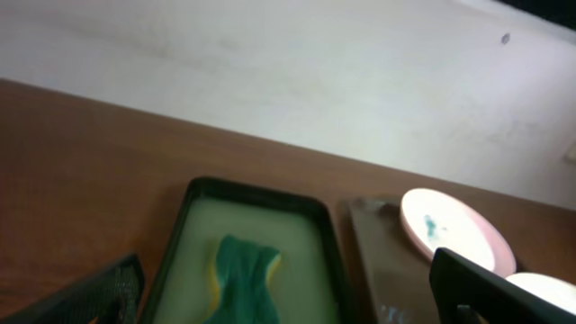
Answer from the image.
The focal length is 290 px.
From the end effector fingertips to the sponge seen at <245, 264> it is 23 cm.
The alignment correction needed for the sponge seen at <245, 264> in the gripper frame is 5 cm to the left and 16 cm down.
